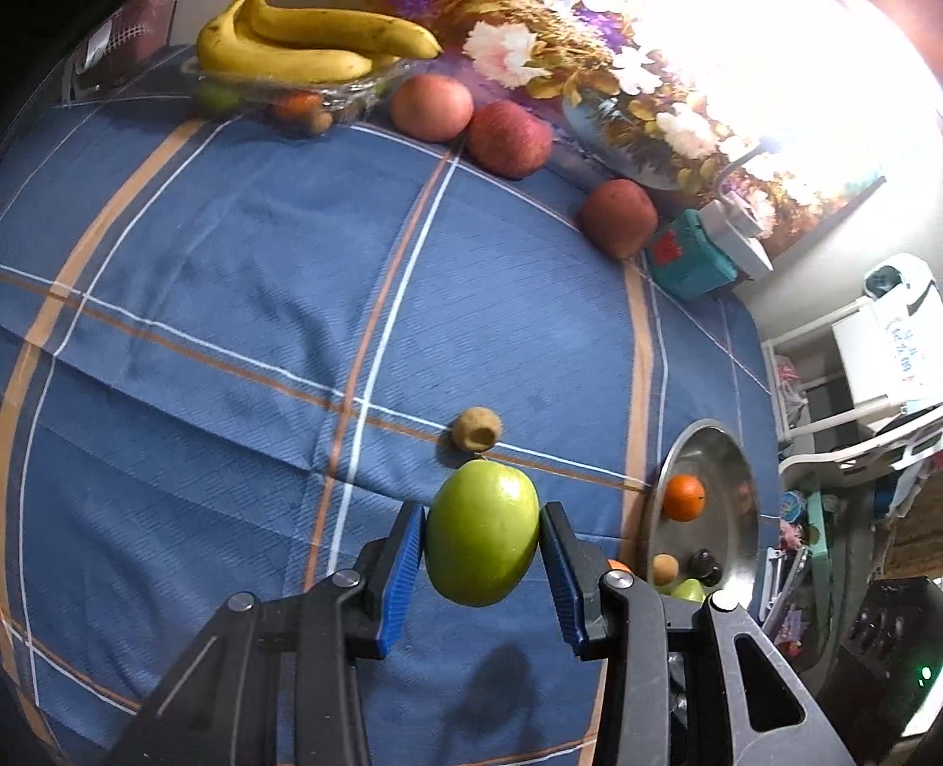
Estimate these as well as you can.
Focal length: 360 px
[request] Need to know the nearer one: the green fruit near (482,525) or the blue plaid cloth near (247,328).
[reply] The green fruit
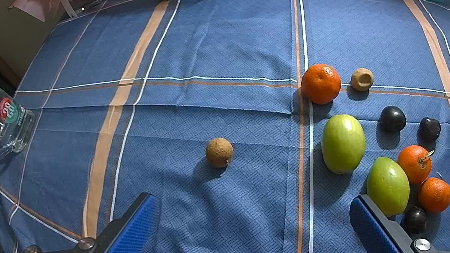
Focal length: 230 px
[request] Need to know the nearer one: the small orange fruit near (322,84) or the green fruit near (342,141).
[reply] The green fruit
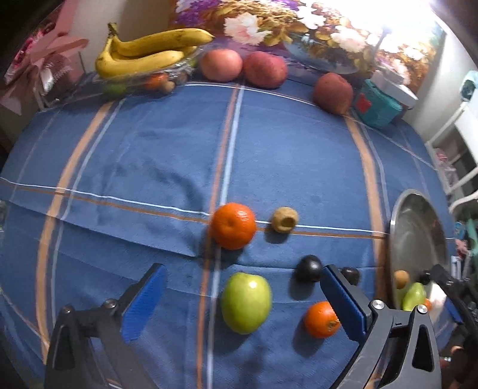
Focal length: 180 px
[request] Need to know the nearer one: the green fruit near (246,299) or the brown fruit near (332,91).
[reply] The green fruit
